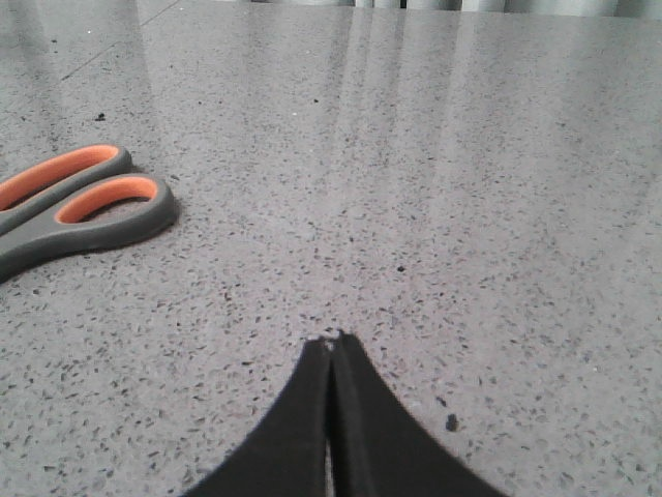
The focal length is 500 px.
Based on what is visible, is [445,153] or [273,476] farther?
[445,153]

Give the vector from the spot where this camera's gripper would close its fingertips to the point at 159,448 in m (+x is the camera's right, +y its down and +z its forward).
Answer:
(-0.049, 0.027, 0.025)

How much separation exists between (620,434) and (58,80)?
39.0cm

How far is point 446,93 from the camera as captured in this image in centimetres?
35.3

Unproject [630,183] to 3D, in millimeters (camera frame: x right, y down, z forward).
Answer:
(150, -27, 260)

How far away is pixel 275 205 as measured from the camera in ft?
0.786

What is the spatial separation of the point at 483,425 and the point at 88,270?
0.511ft

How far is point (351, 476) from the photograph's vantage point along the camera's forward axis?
0.065 m

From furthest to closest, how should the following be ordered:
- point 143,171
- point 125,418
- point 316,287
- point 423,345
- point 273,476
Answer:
point 143,171 → point 316,287 → point 423,345 → point 125,418 → point 273,476

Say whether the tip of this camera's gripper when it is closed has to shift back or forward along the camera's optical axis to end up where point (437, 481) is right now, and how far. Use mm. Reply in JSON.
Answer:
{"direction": "back", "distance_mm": 55}

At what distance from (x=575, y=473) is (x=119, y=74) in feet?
1.228

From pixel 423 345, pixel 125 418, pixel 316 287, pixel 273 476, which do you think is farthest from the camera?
pixel 316 287

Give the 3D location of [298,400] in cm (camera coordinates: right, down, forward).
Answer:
(-0.6, 2.7, 8.5)

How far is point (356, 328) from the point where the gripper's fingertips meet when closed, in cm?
6.2

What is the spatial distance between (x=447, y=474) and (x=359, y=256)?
148 millimetres

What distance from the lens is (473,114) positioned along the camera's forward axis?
0.325 meters

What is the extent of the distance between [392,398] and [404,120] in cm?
25.4

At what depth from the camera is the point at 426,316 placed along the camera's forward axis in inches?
7.22

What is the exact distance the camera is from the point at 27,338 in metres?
0.174

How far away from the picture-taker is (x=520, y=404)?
155mm

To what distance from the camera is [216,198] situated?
244mm

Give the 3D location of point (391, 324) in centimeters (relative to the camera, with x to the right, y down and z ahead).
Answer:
(2.0, 3.1, 18.0)

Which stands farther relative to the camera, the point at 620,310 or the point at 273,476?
the point at 620,310

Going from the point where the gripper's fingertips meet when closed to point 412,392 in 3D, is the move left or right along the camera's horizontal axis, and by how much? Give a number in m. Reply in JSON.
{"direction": "right", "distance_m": 0.023}

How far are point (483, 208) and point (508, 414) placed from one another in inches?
4.39

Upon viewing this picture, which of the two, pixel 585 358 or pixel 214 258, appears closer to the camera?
pixel 585 358

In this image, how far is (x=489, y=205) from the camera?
0.242m
